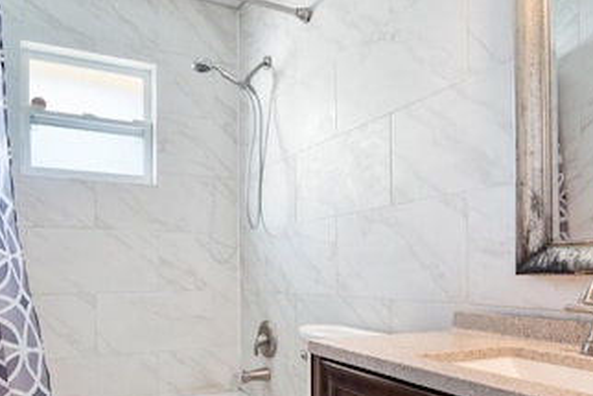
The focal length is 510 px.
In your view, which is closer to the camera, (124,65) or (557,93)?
(557,93)

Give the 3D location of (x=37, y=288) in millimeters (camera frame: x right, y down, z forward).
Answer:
(-1183, 416, 2202)

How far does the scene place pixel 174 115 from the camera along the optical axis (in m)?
2.63

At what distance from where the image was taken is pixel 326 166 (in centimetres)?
206

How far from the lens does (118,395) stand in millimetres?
2285

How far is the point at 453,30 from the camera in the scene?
1.55m

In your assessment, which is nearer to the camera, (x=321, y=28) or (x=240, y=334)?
(x=321, y=28)

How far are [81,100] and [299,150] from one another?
1134mm

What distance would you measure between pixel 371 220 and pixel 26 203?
1.55m

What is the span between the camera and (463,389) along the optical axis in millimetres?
783

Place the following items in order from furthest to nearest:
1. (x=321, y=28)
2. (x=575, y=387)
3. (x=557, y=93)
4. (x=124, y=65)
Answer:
(x=124, y=65)
(x=321, y=28)
(x=557, y=93)
(x=575, y=387)

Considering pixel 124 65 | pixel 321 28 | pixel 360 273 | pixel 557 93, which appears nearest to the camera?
pixel 557 93

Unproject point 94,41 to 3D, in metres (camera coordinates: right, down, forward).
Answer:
(-0.97, -0.73, 2.49)

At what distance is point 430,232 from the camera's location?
155 centimetres

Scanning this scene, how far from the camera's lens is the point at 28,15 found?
236cm

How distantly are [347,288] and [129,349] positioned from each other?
118cm

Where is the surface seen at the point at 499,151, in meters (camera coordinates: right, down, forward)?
(0.52, -0.11, 1.37)

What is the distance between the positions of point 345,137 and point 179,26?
1256 mm

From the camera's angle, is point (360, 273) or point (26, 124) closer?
point (360, 273)

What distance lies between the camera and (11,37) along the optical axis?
232cm

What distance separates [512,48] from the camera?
4.46ft

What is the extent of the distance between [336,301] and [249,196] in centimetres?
92

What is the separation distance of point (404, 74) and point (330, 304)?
2.83 feet
